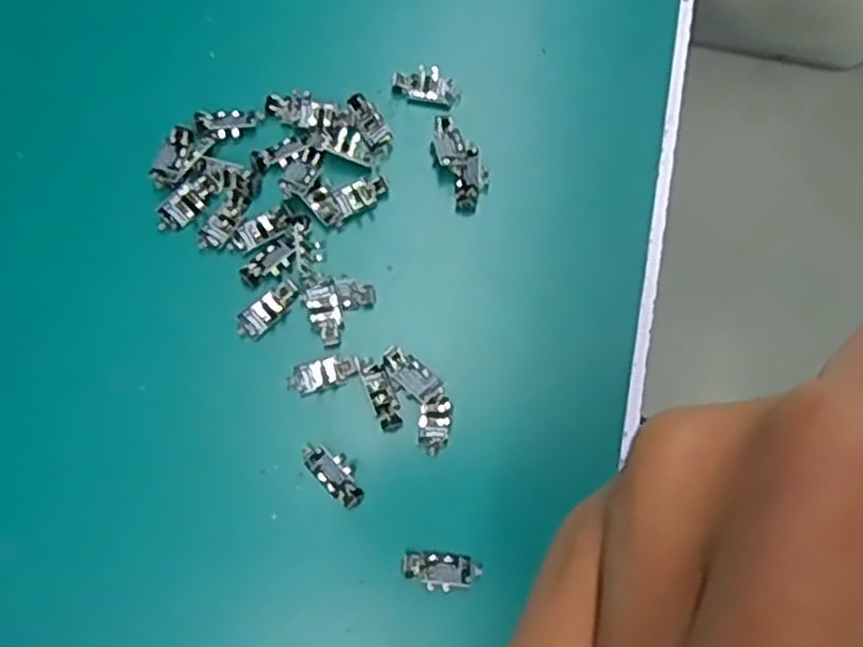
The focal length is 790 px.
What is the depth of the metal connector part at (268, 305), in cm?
28.8
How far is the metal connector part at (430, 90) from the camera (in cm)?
30.9
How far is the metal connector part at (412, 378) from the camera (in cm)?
28.0
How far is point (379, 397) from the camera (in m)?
0.276
